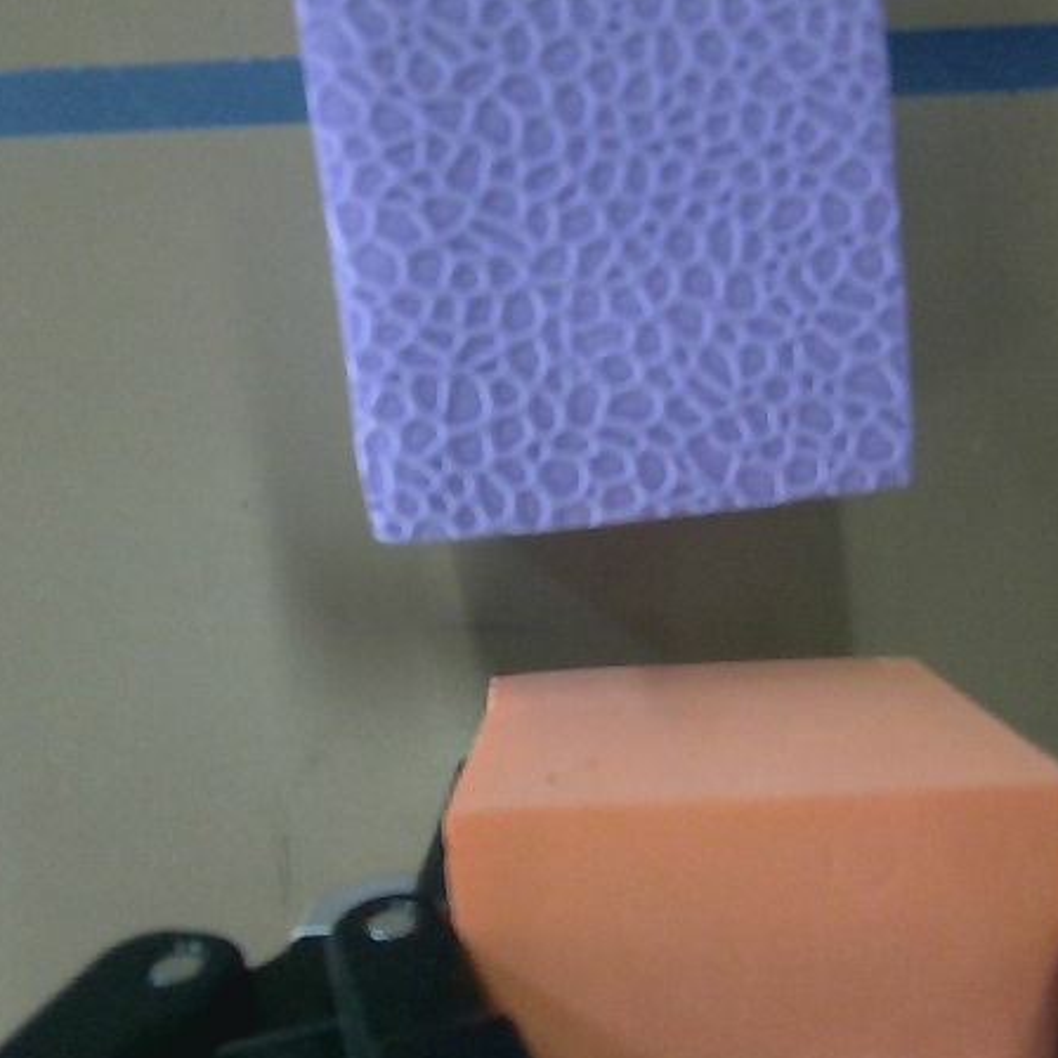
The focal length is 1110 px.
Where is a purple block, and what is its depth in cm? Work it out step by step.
Pixel: (629, 239)
Edges: (333, 263), (898, 220)
Apparent size = √((898 − 333)² + (263 − 220)²) = 567 px
Physical size ≈ 5.7 cm
Distance = focal length × physical size / apparent size = 1110 × 5.7 / 567 = 11.2 cm
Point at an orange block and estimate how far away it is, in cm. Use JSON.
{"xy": [771, 874], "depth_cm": 10.8}
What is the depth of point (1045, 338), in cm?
18.1
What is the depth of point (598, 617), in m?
0.18
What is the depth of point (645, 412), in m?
0.11
